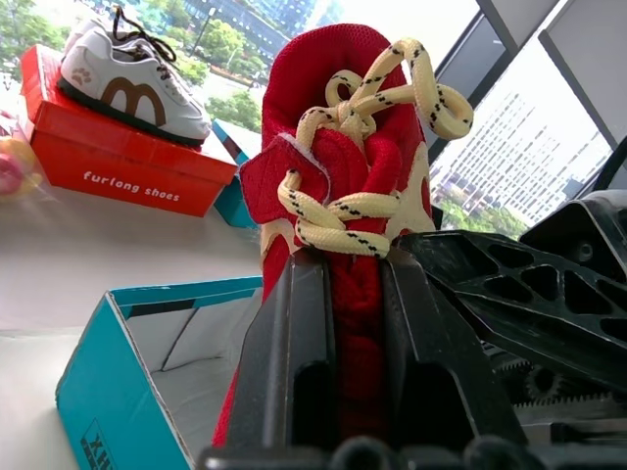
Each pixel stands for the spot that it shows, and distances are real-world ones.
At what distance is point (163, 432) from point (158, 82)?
356 mm

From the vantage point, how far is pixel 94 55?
37.5 cm

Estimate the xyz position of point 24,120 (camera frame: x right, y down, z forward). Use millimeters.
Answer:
(-294, -119, 386)

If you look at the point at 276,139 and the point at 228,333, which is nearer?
the point at 276,139

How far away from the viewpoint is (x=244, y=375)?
6.2 cm

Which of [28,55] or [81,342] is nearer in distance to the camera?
[81,342]

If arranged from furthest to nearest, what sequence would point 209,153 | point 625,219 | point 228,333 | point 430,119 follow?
point 209,153, point 228,333, point 625,219, point 430,119

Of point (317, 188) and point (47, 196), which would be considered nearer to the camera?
point (317, 188)

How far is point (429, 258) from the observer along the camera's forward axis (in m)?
0.094

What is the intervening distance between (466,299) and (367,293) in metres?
0.022

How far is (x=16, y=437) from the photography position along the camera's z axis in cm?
21.6

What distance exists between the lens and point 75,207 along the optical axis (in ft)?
1.326

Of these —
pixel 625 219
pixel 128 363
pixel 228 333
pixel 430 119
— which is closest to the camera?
pixel 430 119

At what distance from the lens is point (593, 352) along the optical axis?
0.078 metres

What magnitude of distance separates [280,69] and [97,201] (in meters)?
0.403

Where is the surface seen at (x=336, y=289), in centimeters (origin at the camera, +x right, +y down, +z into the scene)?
(0.5, 1.0, 7.7)

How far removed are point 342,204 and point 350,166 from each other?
11mm

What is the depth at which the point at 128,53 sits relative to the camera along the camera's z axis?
0.399m

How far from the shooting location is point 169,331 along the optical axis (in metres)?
0.274

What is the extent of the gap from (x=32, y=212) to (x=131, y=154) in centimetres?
11.4

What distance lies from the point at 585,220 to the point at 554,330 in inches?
2.97

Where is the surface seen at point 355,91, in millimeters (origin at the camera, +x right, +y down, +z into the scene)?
(11, -39, 102)

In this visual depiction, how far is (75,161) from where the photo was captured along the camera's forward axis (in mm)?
401
